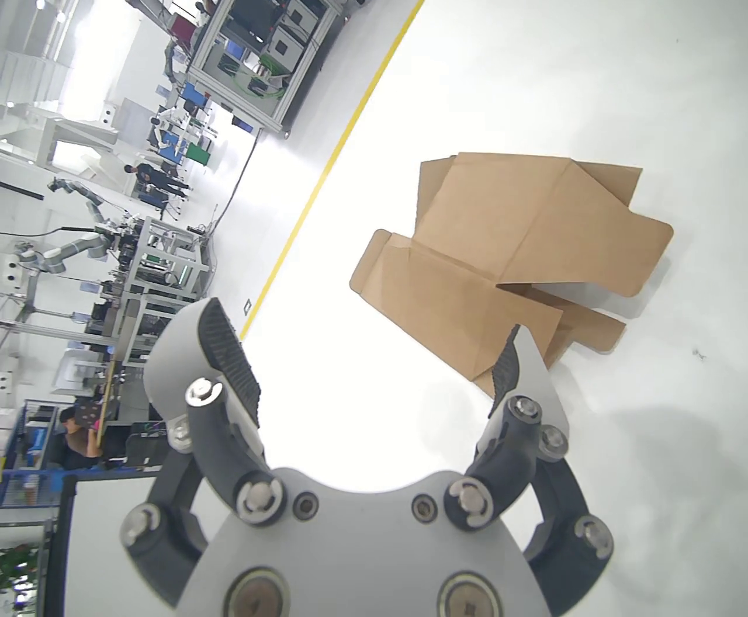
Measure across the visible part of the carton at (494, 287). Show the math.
Physical size ≈ 15.0 cm
Edge pixels: (444, 361), (582, 162)
Size in the image = √((582 − 444)² + (361 − 162)²) = 242 px
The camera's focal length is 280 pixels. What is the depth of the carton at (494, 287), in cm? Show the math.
Depth = focal length × physical size / size in the image = 280 × 15.0 / 242 = 17.4 cm
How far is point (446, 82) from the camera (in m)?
0.302
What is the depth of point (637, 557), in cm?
12.1
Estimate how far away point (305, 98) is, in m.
2.512
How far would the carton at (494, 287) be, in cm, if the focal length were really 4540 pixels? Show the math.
Depth = focal length × physical size / size in the image = 4540 × 15.0 / 242 = 281.4 cm
